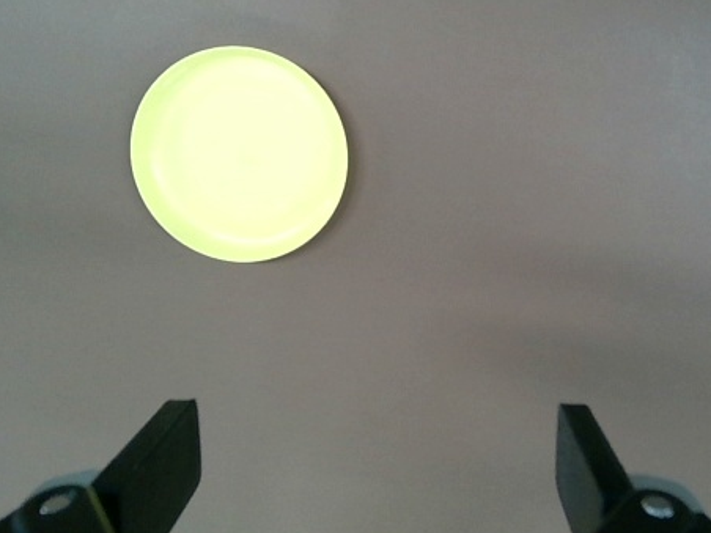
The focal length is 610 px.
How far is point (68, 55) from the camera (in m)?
0.512
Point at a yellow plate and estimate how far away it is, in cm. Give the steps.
Location: (238, 132)
Opposite edges: (131, 154), (346, 154)
Apparent span = 346 − 131 = 215 px
Actual span ≈ 18.3 cm
Depth = focal length × actual span / apparent span = 610 × 18.3 / 215 = 51.9 cm
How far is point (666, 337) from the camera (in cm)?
55.4
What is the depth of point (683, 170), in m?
0.532
